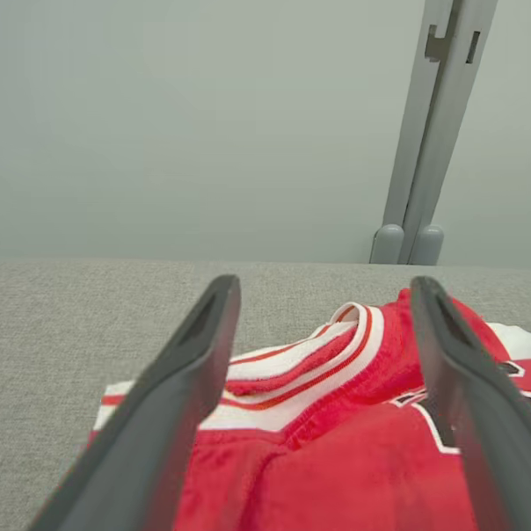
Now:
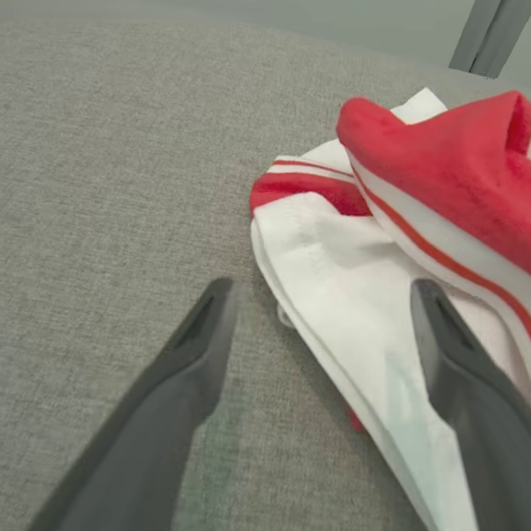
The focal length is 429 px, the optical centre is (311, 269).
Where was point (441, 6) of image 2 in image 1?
[362, 175]
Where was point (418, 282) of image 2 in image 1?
moved
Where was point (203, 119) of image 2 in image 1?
hidden
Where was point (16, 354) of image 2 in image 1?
out of view
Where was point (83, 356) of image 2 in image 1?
out of view
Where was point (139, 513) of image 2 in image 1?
on the gripper
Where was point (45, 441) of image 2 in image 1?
out of view
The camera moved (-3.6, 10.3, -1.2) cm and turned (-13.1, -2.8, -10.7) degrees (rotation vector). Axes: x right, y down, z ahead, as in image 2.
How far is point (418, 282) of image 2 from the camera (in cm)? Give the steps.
In image 1: it moved, so can't triangulate
Depth by eye ~ 10.0 cm
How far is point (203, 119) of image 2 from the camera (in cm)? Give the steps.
In image 1: hidden, so can't triangulate
Depth by eye ~ 21.4 cm
